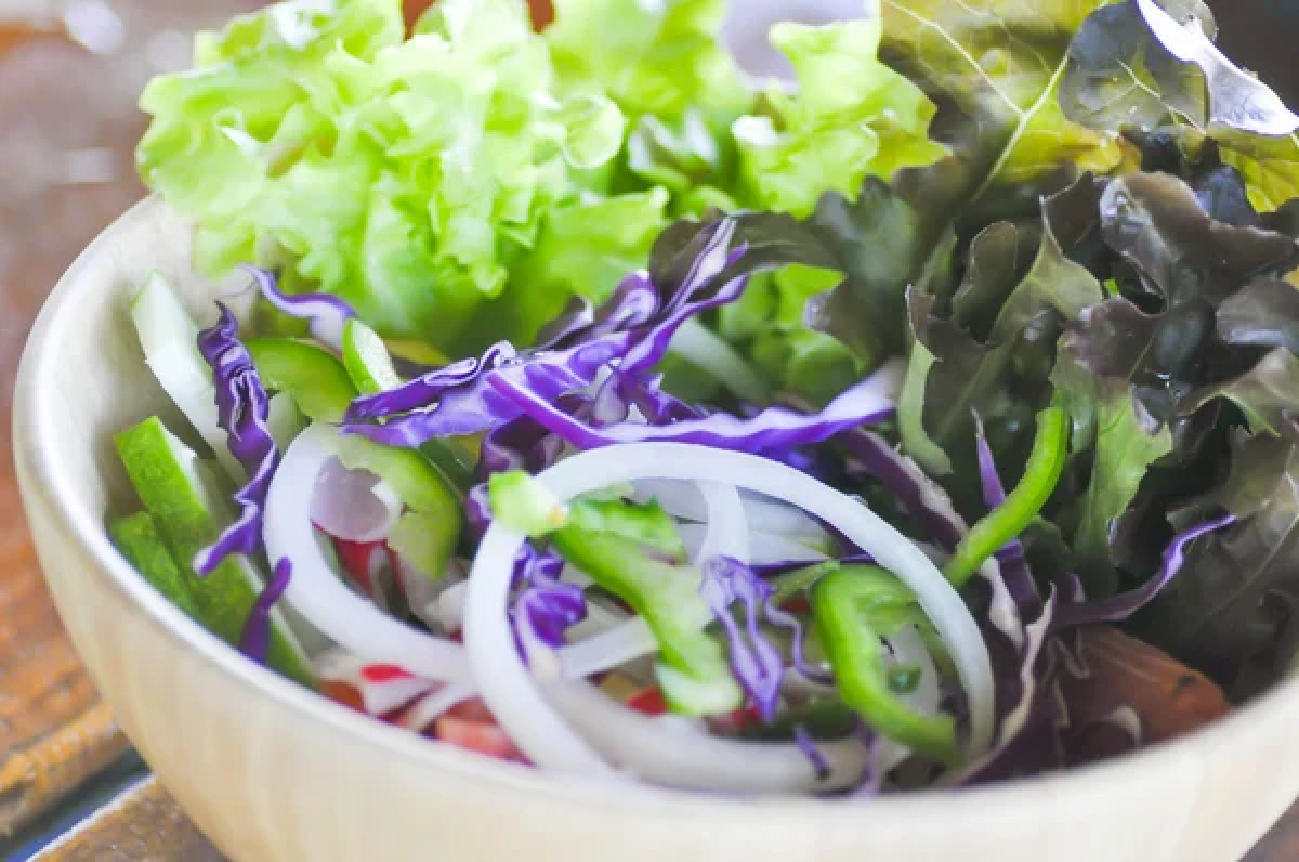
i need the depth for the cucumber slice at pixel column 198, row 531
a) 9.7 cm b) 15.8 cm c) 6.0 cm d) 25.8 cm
d
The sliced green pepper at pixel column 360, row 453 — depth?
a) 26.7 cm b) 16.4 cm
a
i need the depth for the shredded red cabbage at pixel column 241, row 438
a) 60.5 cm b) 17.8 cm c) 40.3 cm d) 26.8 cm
d
